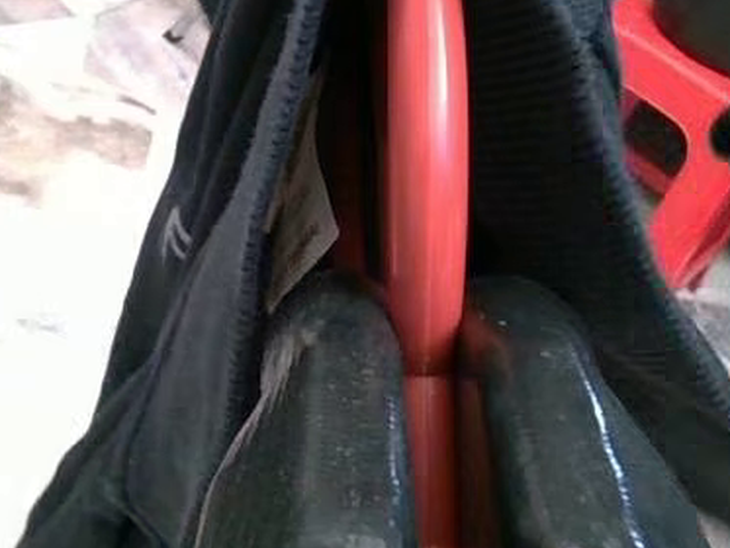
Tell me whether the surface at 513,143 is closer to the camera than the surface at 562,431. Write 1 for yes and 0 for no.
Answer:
0
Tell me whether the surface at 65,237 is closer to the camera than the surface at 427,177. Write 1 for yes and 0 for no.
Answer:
0
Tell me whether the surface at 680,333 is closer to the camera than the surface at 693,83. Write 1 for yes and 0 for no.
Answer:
1
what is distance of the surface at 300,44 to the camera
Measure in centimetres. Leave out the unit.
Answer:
9
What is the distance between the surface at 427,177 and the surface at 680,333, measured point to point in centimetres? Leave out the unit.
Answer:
4
